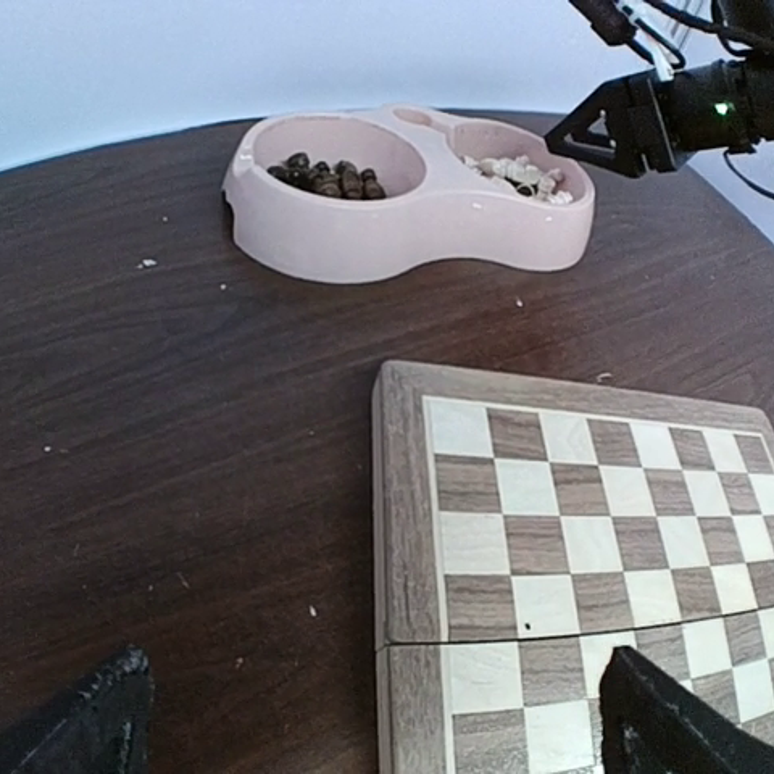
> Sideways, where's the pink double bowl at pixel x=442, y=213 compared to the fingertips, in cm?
4.3cm to the right.
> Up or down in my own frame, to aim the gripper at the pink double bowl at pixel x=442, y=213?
It's up in the gripper's frame.
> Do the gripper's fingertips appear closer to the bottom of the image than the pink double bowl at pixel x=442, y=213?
Yes.
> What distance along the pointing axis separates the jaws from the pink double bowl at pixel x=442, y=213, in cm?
30.9cm more.
